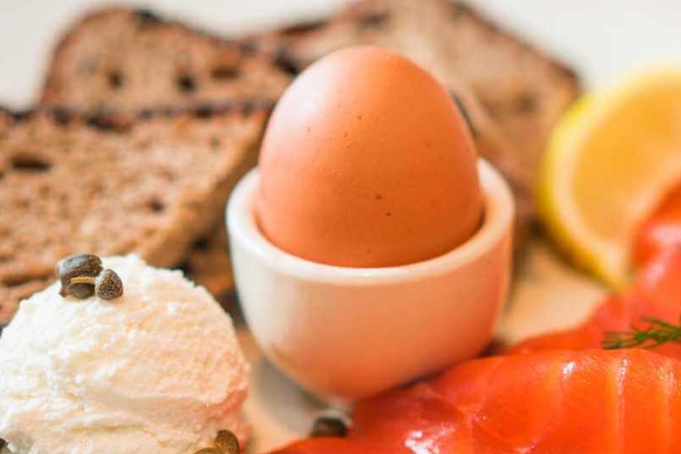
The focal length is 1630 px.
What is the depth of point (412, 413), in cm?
33.9
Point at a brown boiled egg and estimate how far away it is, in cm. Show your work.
Pixel: (368, 164)
Edges: (268, 128), (482, 207)
Apparent size = sqrt((482 - 268)^2 + (207 - 128)^2) = 228 px
True size ≈ 4.7 cm
Distance = focal length * true size / apparent size = 1630 * 4.7 / 228 = 33.6 cm
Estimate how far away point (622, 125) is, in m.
0.424
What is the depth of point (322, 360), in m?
0.346
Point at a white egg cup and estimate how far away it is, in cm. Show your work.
Pixel: (371, 302)
Edges: (241, 308), (507, 290)
Apparent size = sqrt((507 - 241)^2 + (308 - 290)^2) = 267 px
True size ≈ 5.6 cm
Distance = focal length * true size / apparent size = 1630 * 5.6 / 267 = 34.2 cm
